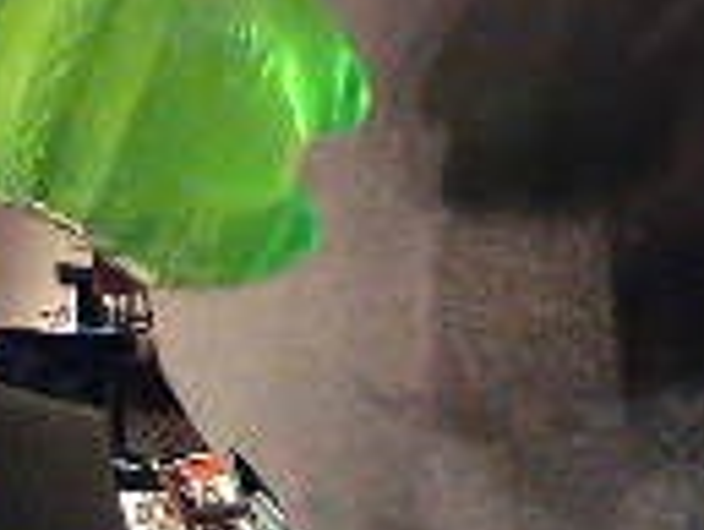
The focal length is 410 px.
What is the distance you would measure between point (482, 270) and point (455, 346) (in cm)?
2.6

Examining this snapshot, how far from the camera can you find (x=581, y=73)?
0.262 ft

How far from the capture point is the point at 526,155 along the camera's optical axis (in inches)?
3.79

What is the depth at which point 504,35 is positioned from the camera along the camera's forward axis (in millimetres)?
98

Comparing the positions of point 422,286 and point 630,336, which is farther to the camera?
point 422,286

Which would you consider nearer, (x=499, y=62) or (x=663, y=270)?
(x=663, y=270)

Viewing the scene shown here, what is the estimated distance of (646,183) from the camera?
71mm

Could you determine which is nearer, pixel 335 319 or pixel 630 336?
pixel 630 336

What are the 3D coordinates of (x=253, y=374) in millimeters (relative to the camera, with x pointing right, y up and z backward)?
(-60, -67, -275)

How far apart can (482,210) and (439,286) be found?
29mm

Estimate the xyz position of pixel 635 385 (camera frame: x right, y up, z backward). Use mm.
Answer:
(55, -31, -80)

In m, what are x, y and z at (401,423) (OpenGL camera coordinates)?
(0.013, -0.055, -0.152)

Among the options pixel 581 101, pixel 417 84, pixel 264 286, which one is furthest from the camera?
pixel 264 286

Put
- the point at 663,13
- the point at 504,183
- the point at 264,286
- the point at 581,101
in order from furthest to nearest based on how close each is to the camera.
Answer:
the point at 264,286 > the point at 504,183 > the point at 581,101 > the point at 663,13

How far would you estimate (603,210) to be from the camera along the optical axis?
81mm

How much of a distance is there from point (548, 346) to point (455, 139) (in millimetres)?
63

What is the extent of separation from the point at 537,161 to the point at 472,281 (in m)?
0.039

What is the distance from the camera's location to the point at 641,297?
76 millimetres

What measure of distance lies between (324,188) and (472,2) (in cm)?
10.1

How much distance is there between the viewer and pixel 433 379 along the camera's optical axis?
0.134m

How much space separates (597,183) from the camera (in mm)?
81

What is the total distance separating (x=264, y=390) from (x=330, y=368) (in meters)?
0.087

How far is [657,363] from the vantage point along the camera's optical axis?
0.247ft
